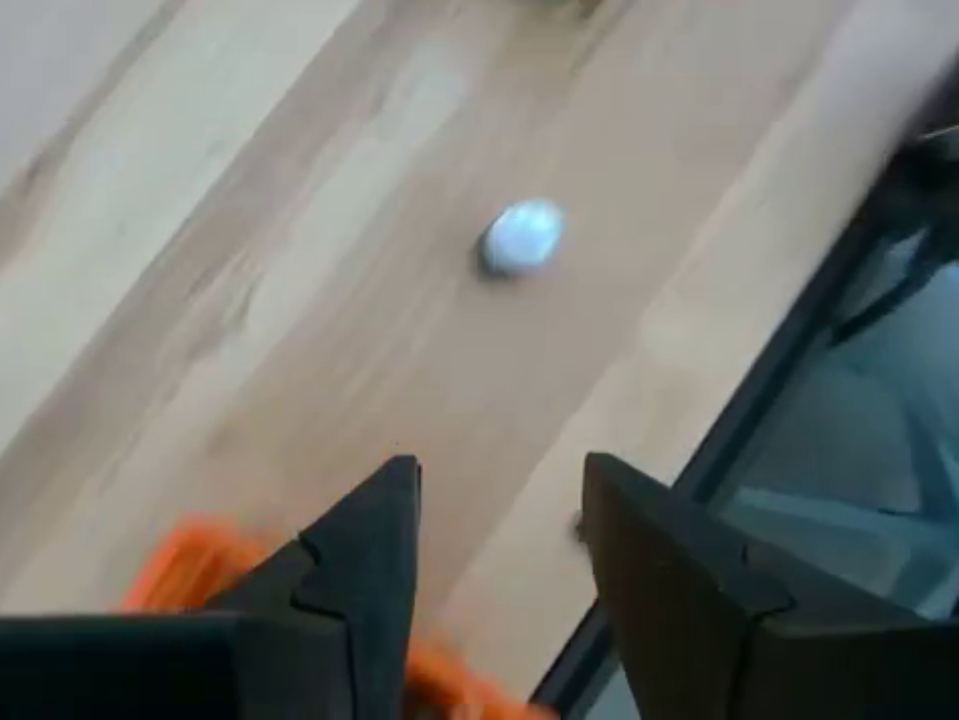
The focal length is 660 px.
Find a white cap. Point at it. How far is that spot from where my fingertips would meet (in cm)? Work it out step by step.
Where the fingertips would meet: pixel (497, 477), depth ≈ 11.0 cm
White cap: pixel (522, 235), depth ≈ 20.6 cm
Forward = object depth − fingertip depth = 20.6 − 11.0 = 9.6 cm
Right of the fingertips ≈ 1.7 cm
Down from the fingertips ≈ -5.9 cm
Distance = √(forward² + right² + down²) = √(9.6² + 1.7² + (-5.9)²) = 11.4 cm
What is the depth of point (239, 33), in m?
0.208
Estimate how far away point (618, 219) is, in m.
0.223
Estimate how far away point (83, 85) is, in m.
0.203
